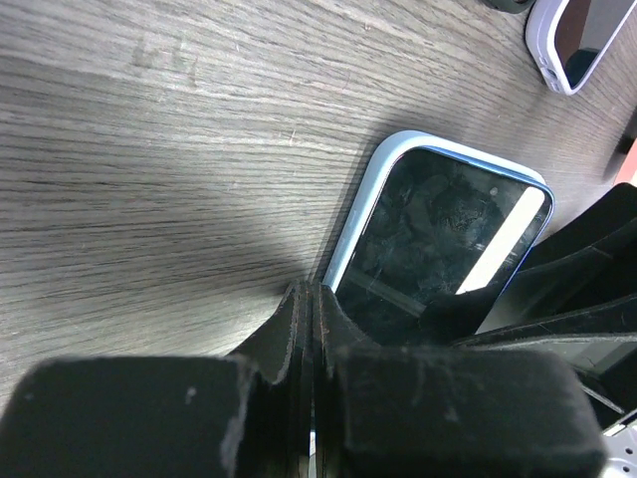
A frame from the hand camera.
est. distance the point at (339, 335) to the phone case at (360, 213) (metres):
0.06
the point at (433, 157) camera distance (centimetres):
13
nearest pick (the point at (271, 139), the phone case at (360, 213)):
point at (271, 139)
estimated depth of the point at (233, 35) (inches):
3
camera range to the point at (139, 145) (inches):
3
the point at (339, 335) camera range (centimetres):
9
